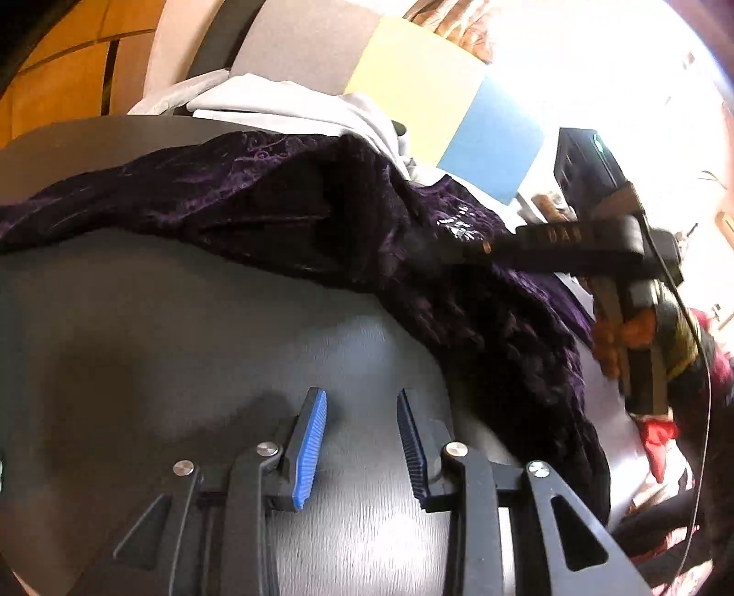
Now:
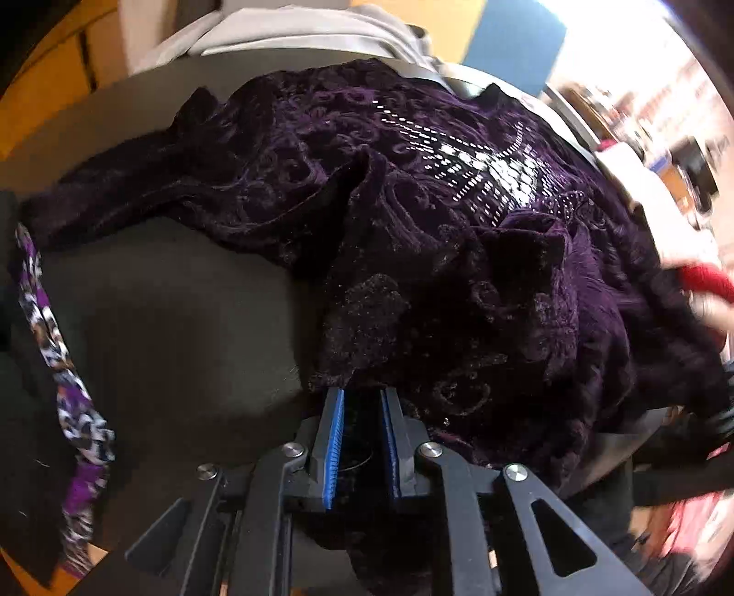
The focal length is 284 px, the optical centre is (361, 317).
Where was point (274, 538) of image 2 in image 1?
on the gripper
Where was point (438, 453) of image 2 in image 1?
on the gripper
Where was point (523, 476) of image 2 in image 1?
on the gripper
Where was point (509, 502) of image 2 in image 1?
on the gripper
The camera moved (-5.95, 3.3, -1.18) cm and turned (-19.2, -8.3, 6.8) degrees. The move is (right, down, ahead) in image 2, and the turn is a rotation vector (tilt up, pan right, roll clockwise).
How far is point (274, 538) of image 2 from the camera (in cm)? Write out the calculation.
Match in image 1: it moves with the camera, so can't triangulate
Estimated depth ≈ 4.2 cm
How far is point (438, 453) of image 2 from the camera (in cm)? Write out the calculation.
Match in image 1: it moves with the camera, so can't triangulate
Estimated depth ≈ 7.2 cm
